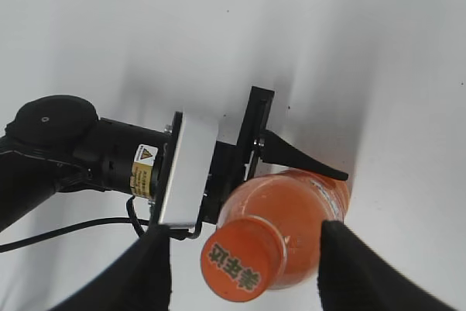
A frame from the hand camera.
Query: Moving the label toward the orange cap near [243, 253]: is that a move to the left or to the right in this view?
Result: right
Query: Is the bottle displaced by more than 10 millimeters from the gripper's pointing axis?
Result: Yes
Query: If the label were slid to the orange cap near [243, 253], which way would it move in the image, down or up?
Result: down
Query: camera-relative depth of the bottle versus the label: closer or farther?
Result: closer
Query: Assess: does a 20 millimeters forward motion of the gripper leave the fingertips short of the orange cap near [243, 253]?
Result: Yes
